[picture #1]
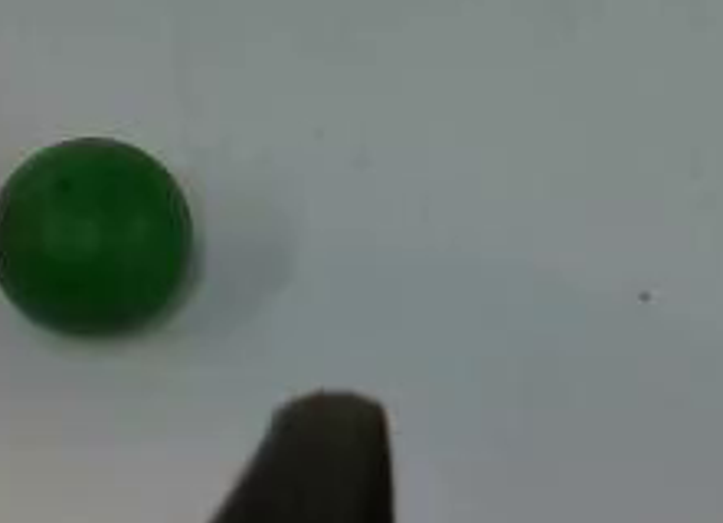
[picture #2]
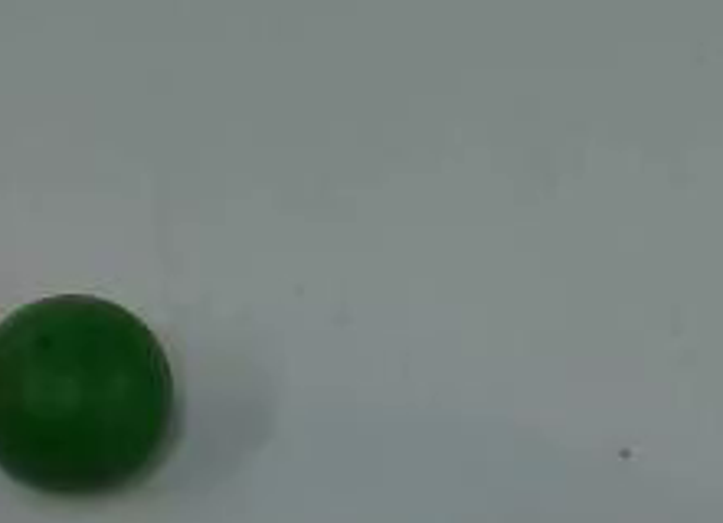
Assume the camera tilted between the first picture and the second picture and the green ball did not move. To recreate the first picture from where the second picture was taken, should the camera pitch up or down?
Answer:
Down.
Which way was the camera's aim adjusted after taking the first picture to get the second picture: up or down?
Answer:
Up.
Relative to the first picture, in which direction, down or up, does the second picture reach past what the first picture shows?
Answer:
Up.
